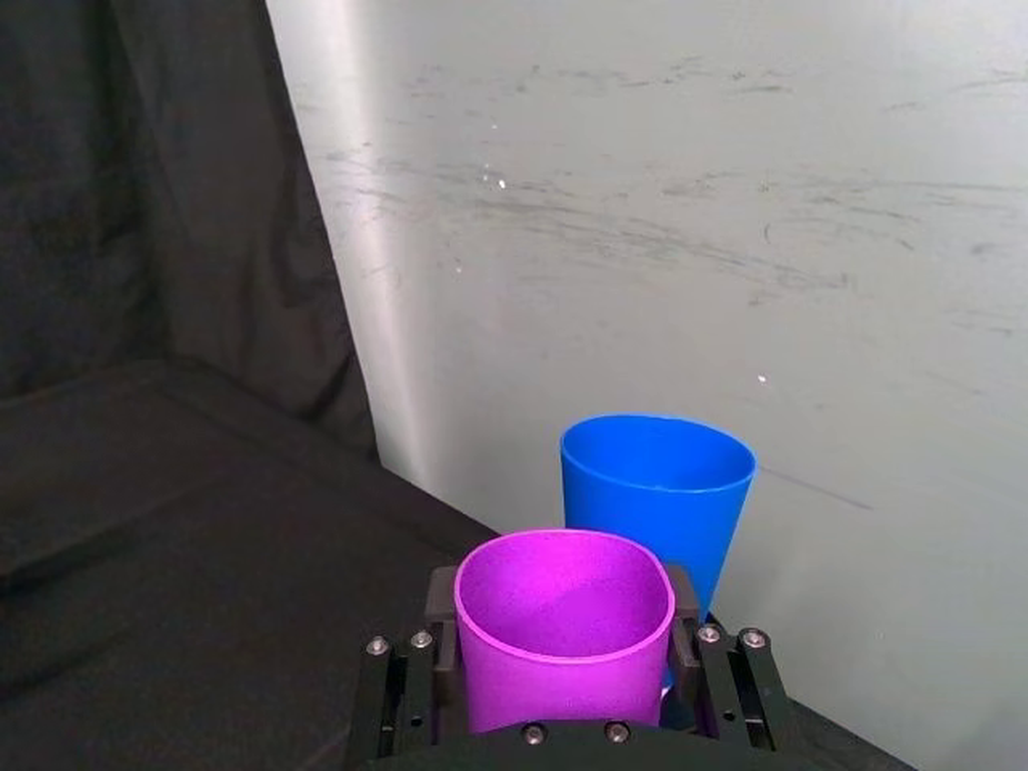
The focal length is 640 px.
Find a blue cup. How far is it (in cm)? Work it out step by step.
Pixel: (669, 498)
Edge pixels: (563, 474), (732, 531)
Size in pixels = √((732 - 563)² + (531 - 474)²) = 178 px
True size ≈ 5.8 cm
Depth = focal length · true size / size in pixels = 640 · 5.8 / 178 = 20.9 cm
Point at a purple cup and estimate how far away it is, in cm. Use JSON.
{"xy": [566, 611], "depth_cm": 17.0}
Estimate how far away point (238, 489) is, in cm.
50.8
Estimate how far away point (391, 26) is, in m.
0.74
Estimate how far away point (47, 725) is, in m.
0.32
